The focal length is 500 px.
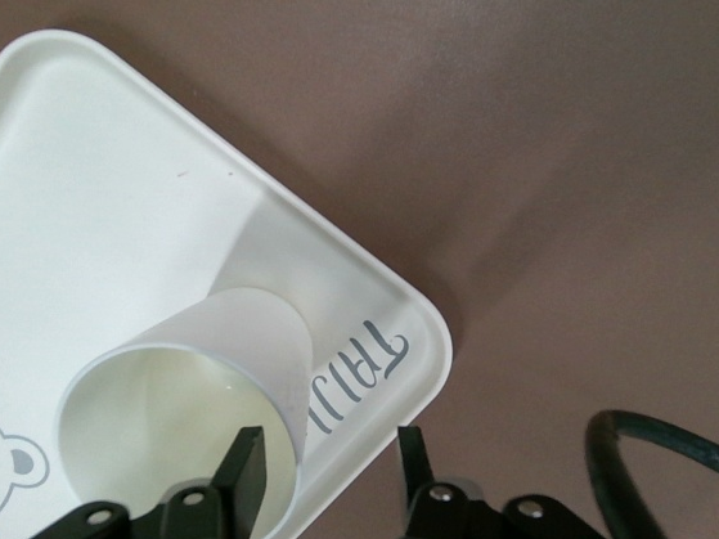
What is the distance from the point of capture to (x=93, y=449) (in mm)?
158

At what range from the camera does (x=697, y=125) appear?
190 millimetres

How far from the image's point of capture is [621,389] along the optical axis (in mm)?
222

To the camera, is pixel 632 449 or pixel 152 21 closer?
pixel 152 21

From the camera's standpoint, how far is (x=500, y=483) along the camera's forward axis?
0.788 feet

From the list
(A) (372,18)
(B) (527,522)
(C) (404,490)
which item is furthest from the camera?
(A) (372,18)

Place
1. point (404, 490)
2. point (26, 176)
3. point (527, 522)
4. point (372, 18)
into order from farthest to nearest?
point (26, 176) → point (372, 18) → point (404, 490) → point (527, 522)

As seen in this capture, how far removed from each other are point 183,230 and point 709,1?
0.725 ft

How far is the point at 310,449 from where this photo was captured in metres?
0.243

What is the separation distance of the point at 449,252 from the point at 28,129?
18.3cm

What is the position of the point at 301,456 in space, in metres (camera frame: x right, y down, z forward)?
(-0.017, 0.056, 0.150)

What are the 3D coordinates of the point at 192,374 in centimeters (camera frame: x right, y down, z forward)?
(-7.2, 4.5, 21.3)

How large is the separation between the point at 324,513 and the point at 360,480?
2.9 centimetres

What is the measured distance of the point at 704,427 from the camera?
8.81 inches

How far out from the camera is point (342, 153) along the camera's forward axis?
0.203 metres

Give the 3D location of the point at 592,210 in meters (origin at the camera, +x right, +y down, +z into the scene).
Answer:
(0.095, -0.024, 0.202)

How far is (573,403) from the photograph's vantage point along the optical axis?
225 millimetres

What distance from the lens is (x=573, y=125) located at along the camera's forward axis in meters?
0.193

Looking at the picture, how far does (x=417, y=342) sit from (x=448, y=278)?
0.105 ft

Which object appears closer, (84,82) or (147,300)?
(84,82)

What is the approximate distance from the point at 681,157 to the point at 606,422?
0.423 ft

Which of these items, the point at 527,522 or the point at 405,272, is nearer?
the point at 527,522

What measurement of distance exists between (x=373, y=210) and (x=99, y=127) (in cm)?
11.8
